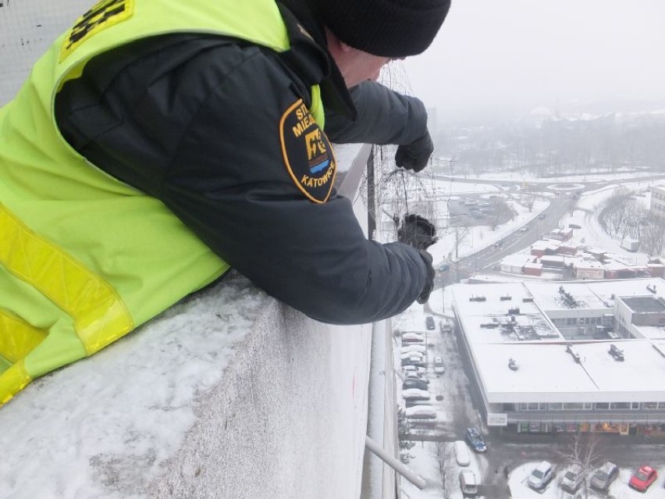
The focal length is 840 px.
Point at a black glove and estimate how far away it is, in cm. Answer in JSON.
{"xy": [429, 278], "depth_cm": 119.9}
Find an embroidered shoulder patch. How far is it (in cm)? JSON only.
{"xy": [307, 153], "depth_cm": 97.4}
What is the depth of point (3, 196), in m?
1.01
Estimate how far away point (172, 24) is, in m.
0.93
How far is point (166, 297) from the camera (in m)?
0.99
